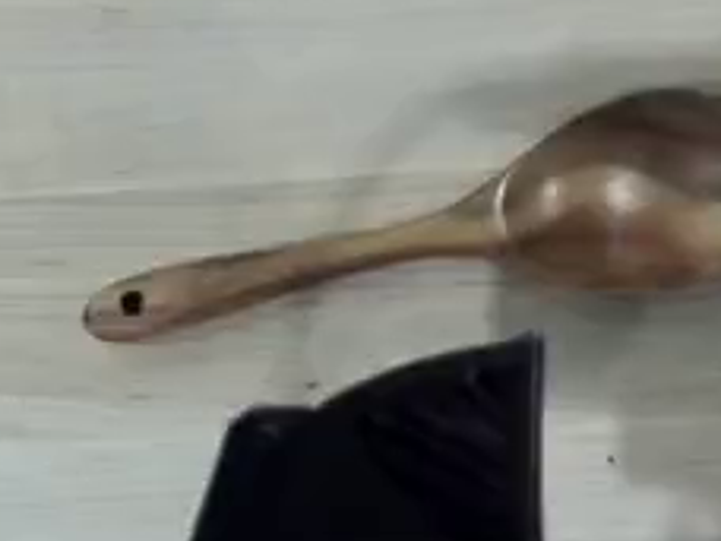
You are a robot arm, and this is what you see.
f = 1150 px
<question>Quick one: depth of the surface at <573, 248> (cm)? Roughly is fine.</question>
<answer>Its depth is about 38 centimeters.</answer>
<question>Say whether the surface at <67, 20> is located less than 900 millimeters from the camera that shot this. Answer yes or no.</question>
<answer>yes</answer>
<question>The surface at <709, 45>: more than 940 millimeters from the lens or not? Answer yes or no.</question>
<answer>no</answer>
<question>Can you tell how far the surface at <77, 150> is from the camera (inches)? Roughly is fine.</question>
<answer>The camera is 18 inches from the surface at <77, 150>.</answer>
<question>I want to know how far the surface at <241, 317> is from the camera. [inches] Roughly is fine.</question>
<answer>Somewhere near 17 inches.</answer>
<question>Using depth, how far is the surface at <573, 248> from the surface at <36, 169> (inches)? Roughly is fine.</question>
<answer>About 8 inches apart.</answer>
